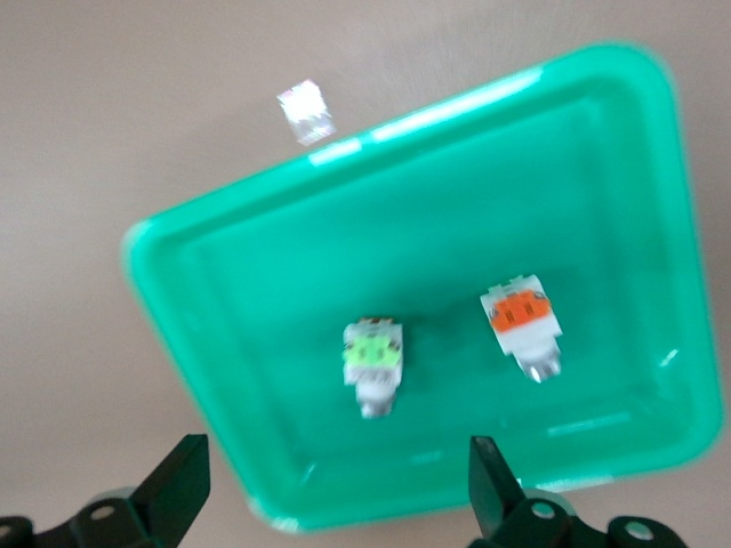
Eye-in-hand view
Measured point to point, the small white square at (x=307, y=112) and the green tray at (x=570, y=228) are 18 centimetres apart.
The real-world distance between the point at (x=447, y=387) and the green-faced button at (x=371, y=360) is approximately 8 centimetres.
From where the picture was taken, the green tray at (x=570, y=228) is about 27 centimetres away.
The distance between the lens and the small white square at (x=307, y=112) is 27 centimetres.
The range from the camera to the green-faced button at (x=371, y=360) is 28 centimetres.
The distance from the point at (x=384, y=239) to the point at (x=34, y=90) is 25 centimetres.
